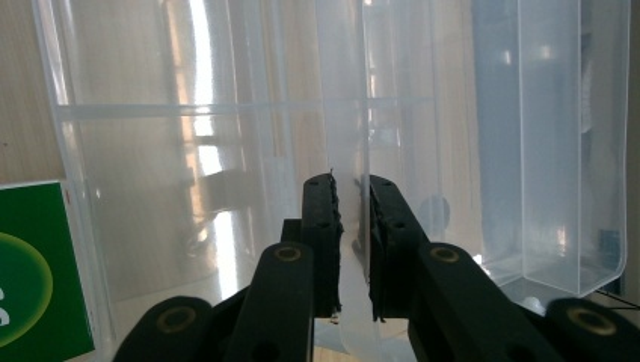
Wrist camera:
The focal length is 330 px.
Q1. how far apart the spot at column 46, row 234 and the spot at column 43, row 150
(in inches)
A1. 3.6 inches

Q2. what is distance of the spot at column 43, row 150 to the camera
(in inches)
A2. 8.2 inches

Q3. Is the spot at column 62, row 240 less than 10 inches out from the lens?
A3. Yes

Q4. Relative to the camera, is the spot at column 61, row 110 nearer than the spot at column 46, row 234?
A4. No

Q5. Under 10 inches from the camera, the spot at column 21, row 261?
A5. Yes

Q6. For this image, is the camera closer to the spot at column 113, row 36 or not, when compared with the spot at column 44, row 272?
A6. No

